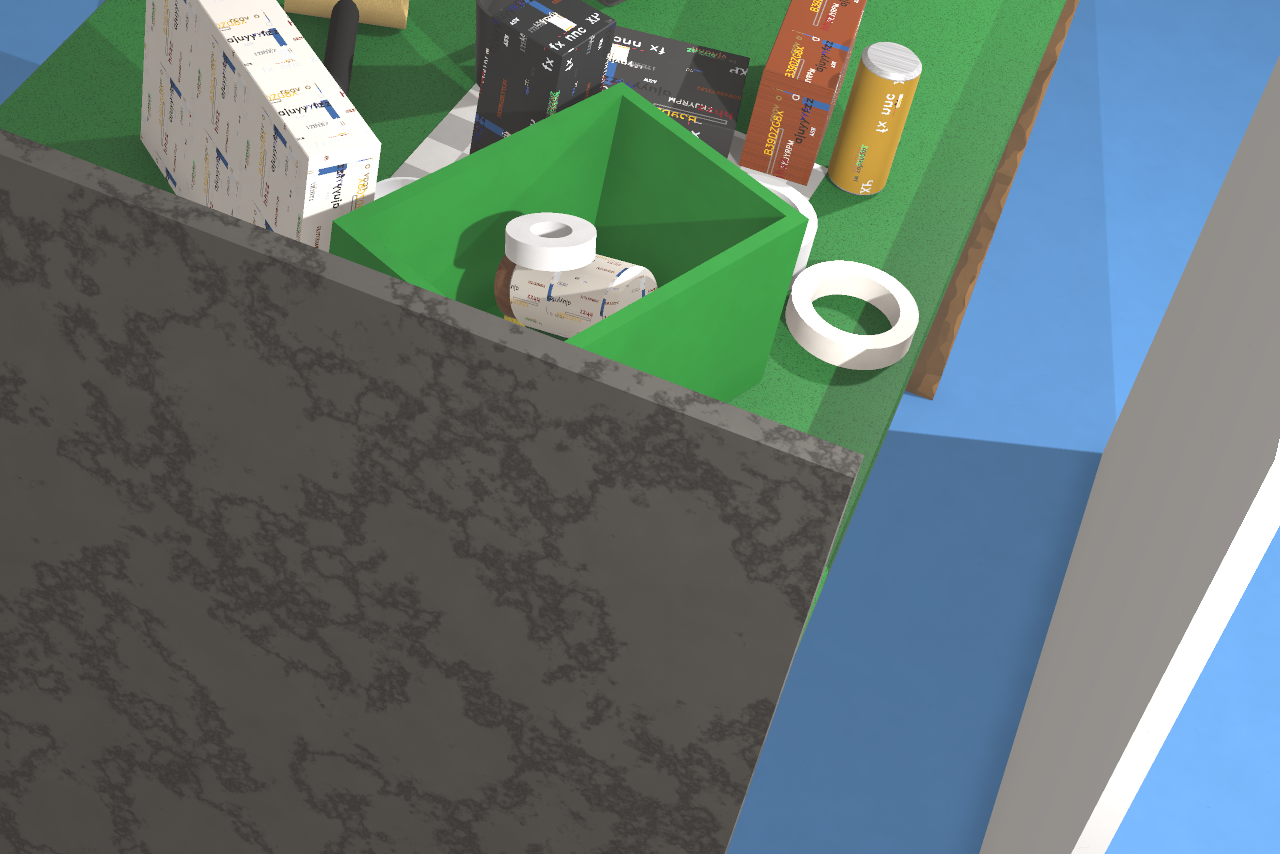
how far apart the box at [252, 118] and the can at [874, 118]
(Unit: m) 0.57 metres
how much behind the box at [252, 118] is pixel [846, 536]
(Unit: m) 1.02 metres
distance from camera to the can at [874, 118]? (Unit: m) 2.06 metres
closest to cam between pixel [150, 53] and pixel [1008, 399]? Pixel [150, 53]
how much behind pixel [32, 735] is pixel [1022, 350]
(Unit: m) 1.37 metres
